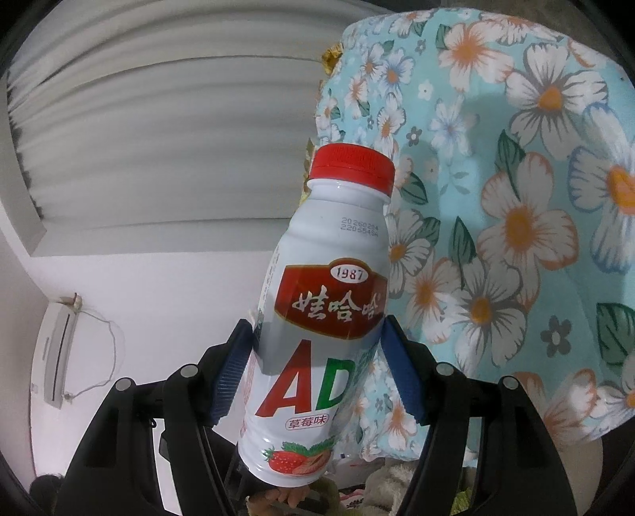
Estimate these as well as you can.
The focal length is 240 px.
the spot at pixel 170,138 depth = 0.890 m
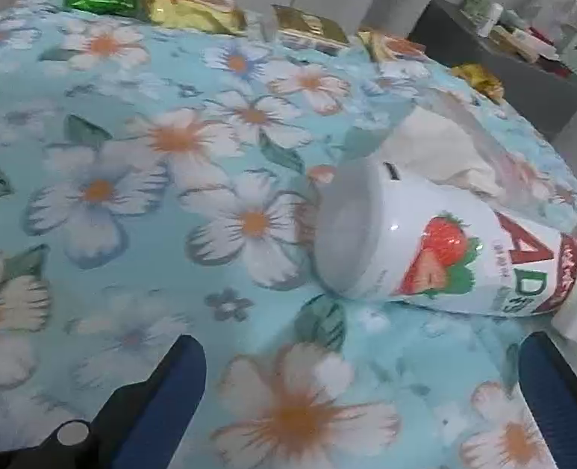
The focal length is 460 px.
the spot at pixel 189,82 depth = 0.291 m
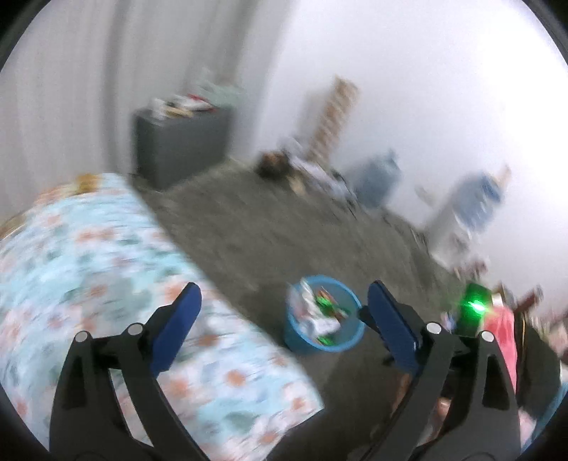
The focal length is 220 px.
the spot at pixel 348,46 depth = 1.132 m
